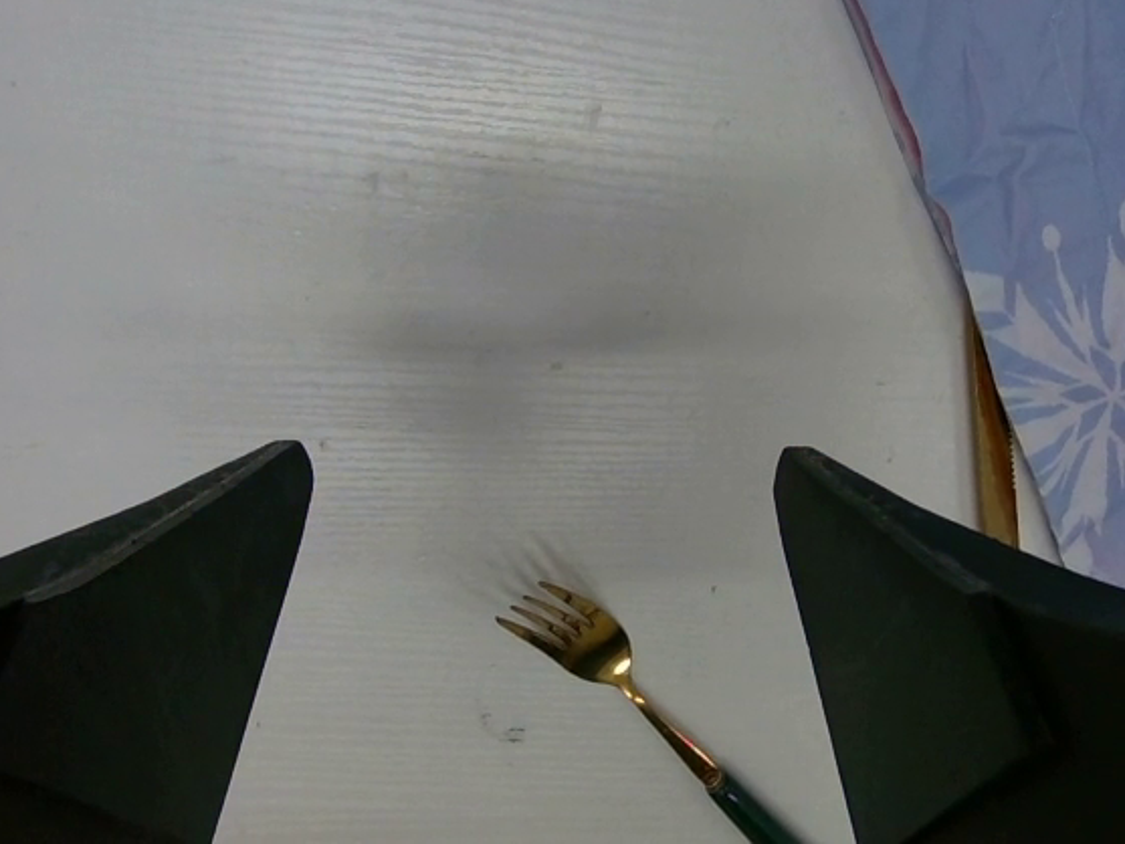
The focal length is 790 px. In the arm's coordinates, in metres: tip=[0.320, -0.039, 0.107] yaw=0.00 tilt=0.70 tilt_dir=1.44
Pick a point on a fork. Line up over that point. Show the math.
Fork: at (576, 637)
Where the gripper would land: (520, 371)
Error right in the image ≈ 0.018 m
Error up in the image ≈ -0.091 m
Image right, in the arm's axes = (cos(yaw), sin(yaw)) = (cos(0.00), sin(0.00)) = (1.000, 0.000)
Image up, in the arm's axes = (-sin(yaw), cos(yaw)) = (0.000, 1.000)
Move = error right · image right + error up · image up = 0.018 · (1.000, 0.000) + (-0.091) · (0.000, 1.000) = (0.018, -0.091) m
New position = tip + move = (0.320, -0.039) + (0.018, -0.091) = (0.338, -0.130) m
Distance to move = √(0.018² + (-0.091)²) = 0.093 m
Lined up before moving (within 0.02 m)? 0.093 ≥ 0.02, so no
